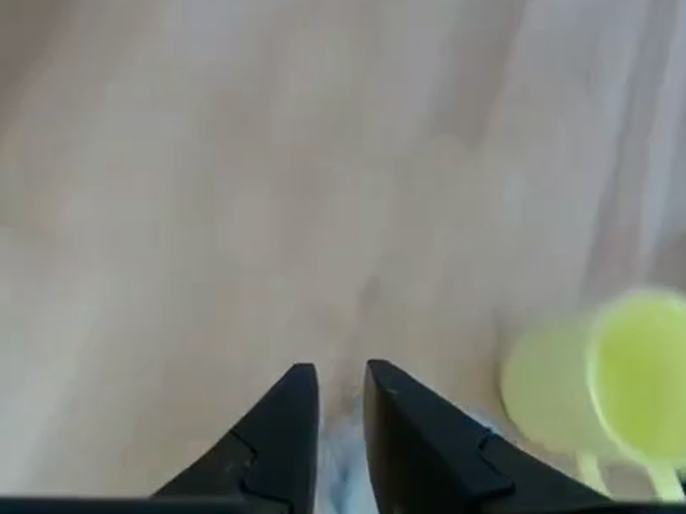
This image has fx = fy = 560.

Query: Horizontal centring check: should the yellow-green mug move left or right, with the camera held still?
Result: left
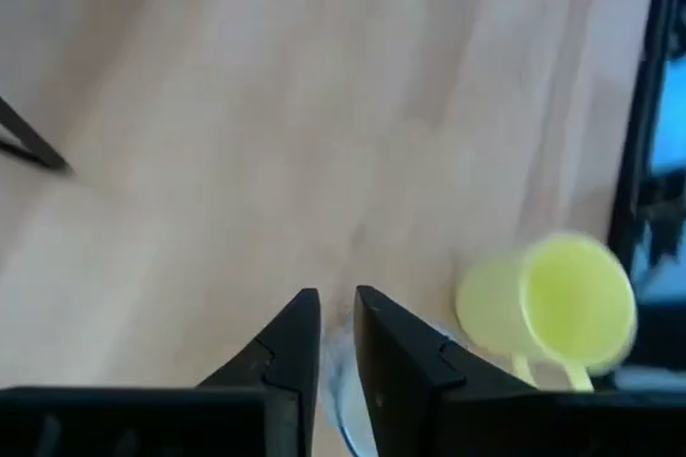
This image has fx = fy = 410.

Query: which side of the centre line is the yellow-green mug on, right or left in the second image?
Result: right
